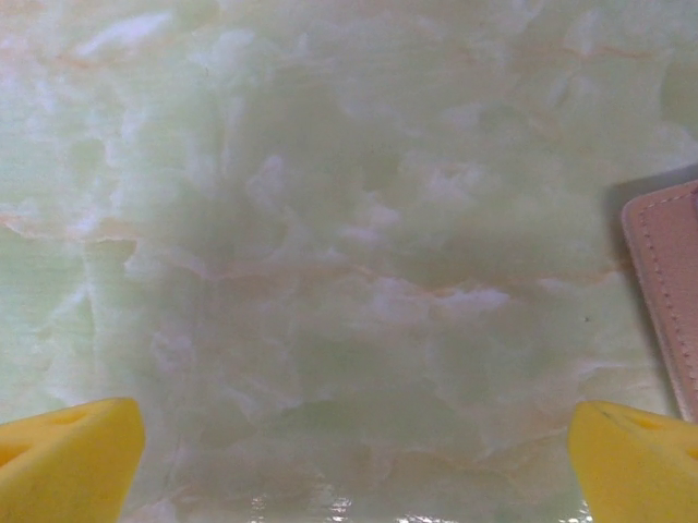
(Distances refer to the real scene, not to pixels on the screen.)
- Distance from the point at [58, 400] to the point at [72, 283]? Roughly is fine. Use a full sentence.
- Going straight from the point at [72, 283] to the point at [58, 400] covers 0.03 meters.
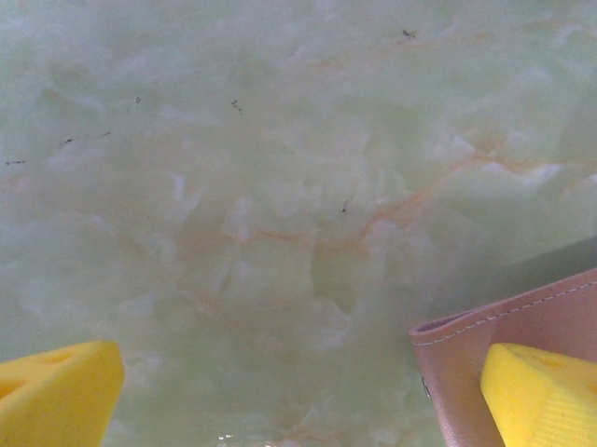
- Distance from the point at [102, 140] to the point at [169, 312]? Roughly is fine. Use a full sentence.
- Going straight from the point at [169, 312] to the point at [102, 140] covers 0.05 meters.
